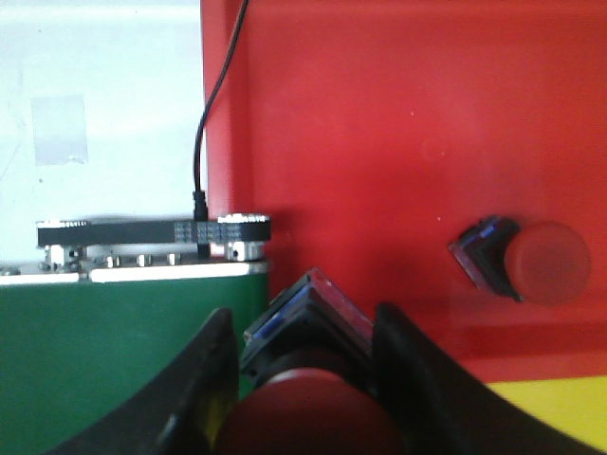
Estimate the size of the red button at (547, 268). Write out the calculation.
Real size ≈ 3.8 cm
Edge pixels: (547, 222), (547, 303)
Size in the image = 303 - 222 = 81 px
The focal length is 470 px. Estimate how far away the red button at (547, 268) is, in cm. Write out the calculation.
Distance from the camera = focal length · real size / size in the image = 470 · 3.8 / 81 = 22.0 cm
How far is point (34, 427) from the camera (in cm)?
21.0
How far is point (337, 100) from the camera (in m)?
0.28
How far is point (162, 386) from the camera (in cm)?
7.9
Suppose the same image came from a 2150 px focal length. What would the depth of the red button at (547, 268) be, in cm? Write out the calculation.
Distance from the camera = focal length · real size / size in the image = 2150 · 3.8 / 81 = 100.9 cm
